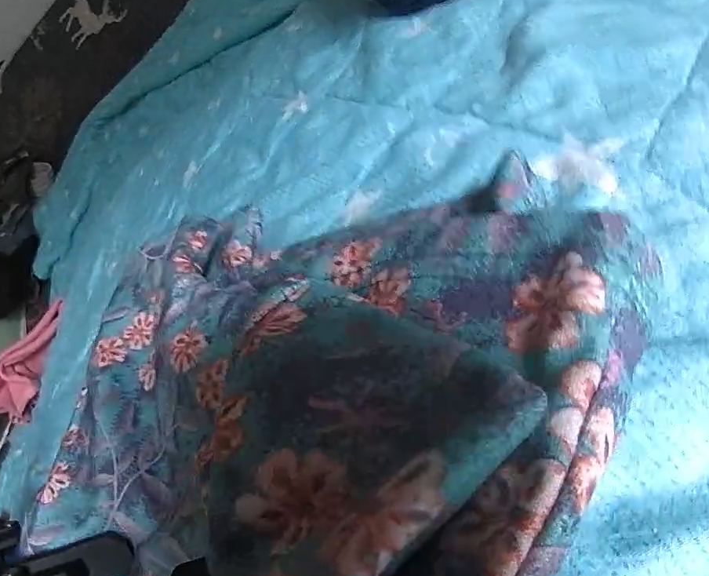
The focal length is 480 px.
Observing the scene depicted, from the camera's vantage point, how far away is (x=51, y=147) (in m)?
1.15

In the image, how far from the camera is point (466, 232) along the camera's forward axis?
0.13 meters

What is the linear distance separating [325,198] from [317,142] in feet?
0.15

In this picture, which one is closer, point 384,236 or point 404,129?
point 384,236

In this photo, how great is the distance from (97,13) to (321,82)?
3.563 ft

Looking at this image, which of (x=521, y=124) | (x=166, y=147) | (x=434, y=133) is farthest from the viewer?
(x=166, y=147)

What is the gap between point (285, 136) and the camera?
25.3 cm

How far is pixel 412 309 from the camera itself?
0.399 ft

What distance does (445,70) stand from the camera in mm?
183

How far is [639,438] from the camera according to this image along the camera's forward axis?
79mm

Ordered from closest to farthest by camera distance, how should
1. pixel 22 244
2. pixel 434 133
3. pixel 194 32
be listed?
pixel 434 133 → pixel 194 32 → pixel 22 244

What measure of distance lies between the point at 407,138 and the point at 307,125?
0.08 m

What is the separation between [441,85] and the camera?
17.9 cm

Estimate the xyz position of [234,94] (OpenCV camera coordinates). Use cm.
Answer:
(-9.2, -16.5, 37.5)

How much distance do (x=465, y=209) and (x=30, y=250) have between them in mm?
1302

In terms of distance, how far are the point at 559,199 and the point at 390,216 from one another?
0.06m

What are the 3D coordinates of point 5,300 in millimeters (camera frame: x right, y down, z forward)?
(-917, -14, 1058)

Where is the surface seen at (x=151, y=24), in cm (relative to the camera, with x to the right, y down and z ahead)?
(-40.1, -60.1, 88.3)

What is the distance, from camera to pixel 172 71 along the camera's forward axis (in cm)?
74.2

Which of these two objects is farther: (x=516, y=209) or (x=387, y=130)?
(x=387, y=130)

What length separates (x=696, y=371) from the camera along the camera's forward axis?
78 millimetres

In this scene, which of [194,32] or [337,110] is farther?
[194,32]

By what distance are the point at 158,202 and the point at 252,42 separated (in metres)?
0.39
